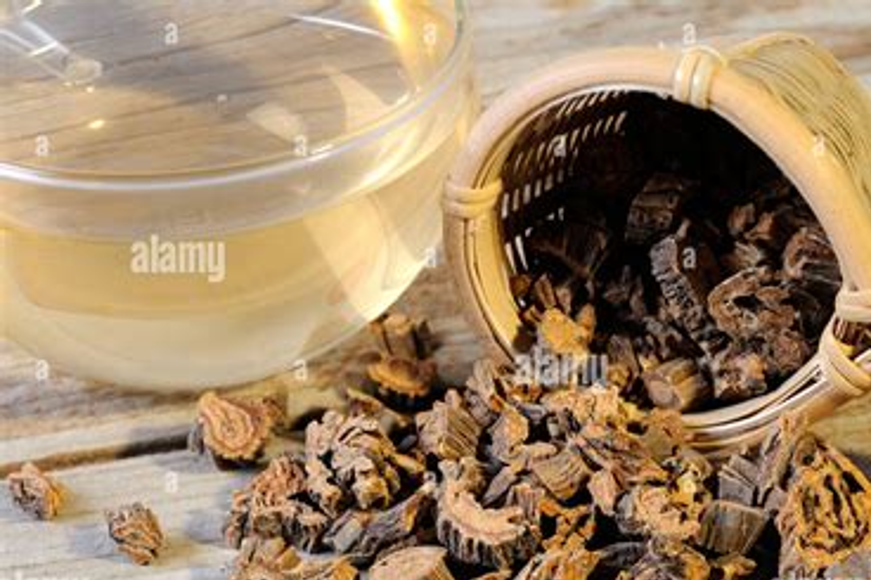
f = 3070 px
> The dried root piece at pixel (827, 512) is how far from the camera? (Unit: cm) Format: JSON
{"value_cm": 43.8}
